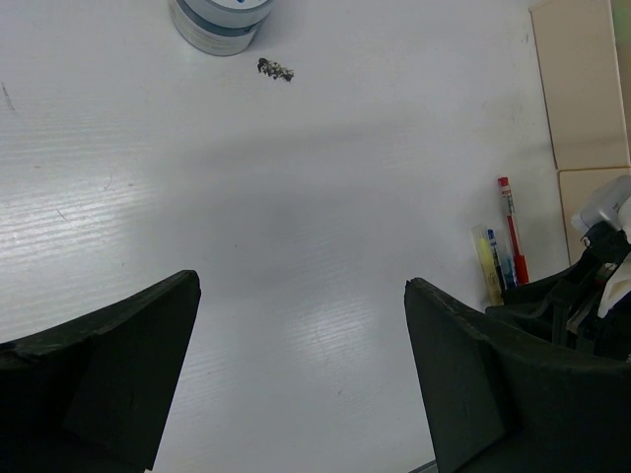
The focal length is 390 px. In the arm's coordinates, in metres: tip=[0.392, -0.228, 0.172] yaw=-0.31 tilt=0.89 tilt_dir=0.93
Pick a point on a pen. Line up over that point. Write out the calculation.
Pen: pixel (505, 187)
Spot straight below the gripper: (230, 250)
Offset right in the image: about 0.266 m
Offset up in the image: about 0.058 m
Image right, in the arm's axes = (cos(yaw), sin(yaw)) = (cos(-0.31), sin(-0.31)) = (0.952, -0.305)
Image up, in the arm's axes = (-sin(yaw), cos(yaw)) = (0.305, 0.952)
Move = offset right * image right + offset up * image up = 0.266 * (0.952, -0.305) + 0.058 * (0.305, 0.952) = (0.271, -0.026) m
Target = tip + move = (0.392, -0.228) + (0.271, -0.026) = (0.663, -0.254) m
Length of the move = sqrt(0.271^2 + (-0.026)^2) = 0.272 m
Lined up before the move (within 0.02 m)? 0.272 >= 0.02, so no
